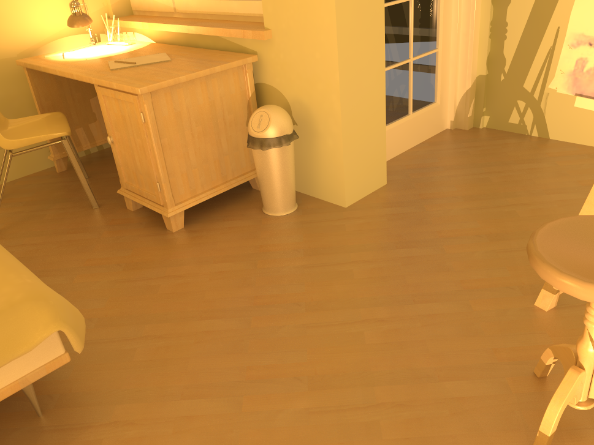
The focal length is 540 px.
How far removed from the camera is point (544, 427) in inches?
54.0

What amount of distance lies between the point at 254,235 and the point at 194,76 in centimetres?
78

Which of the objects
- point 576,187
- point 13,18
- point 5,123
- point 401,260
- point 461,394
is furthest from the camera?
point 13,18

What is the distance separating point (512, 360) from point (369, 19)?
1.58 meters

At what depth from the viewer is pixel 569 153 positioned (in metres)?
3.06

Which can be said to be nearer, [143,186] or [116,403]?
[116,403]

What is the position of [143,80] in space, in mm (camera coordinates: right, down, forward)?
(-680, -631, 2412)

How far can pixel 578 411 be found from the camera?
152 cm

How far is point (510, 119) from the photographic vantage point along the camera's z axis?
3410mm

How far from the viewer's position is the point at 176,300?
7.07 ft

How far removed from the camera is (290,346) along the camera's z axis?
1.86 meters

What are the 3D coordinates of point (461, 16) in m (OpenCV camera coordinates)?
(0.99, -1.24, 3.26)

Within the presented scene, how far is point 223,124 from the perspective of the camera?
2.71 metres

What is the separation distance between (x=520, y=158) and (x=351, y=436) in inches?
84.4

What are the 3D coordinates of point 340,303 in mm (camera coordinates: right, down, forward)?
(163, 306, 2041)

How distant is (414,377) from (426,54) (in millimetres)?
2153

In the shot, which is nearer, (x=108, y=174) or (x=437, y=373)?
(x=437, y=373)

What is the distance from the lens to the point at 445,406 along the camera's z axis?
1572mm

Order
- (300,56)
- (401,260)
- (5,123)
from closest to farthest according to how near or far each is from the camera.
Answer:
(401,260) → (300,56) → (5,123)

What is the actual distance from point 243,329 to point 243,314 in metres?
0.08

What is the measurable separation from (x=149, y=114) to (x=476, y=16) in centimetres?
205

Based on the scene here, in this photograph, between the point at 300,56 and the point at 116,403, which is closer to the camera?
the point at 116,403

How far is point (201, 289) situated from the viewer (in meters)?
2.21
